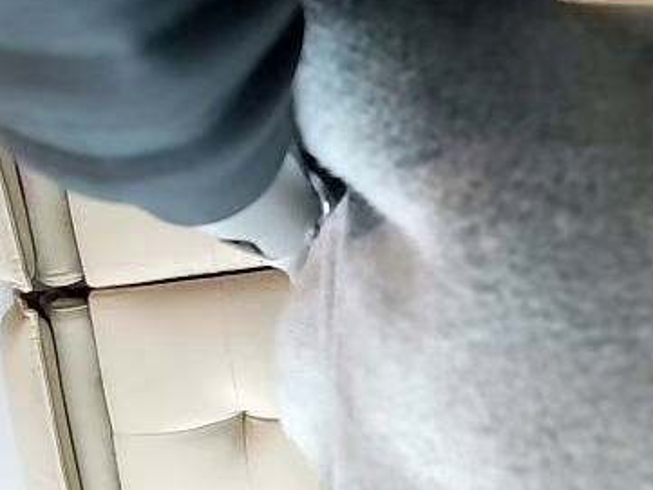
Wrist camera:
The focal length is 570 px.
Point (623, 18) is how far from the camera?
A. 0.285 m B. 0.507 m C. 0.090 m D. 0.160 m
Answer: C
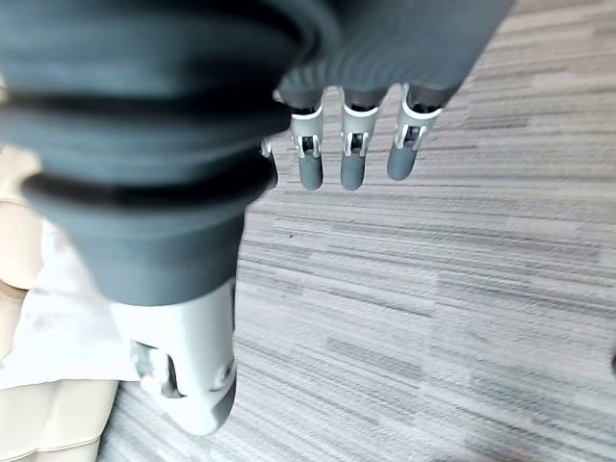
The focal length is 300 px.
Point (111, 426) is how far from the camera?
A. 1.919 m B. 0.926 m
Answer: B
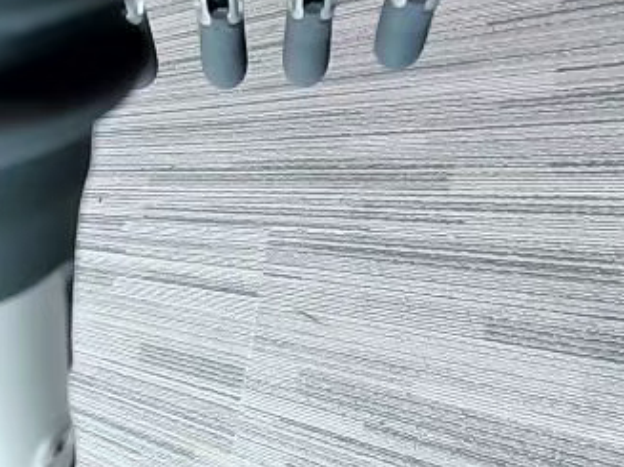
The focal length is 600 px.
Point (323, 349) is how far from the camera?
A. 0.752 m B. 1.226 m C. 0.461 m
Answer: A
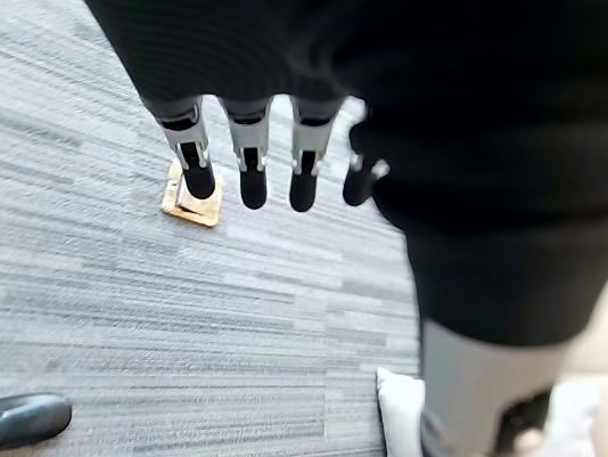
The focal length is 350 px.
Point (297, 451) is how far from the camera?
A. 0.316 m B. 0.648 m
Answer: B
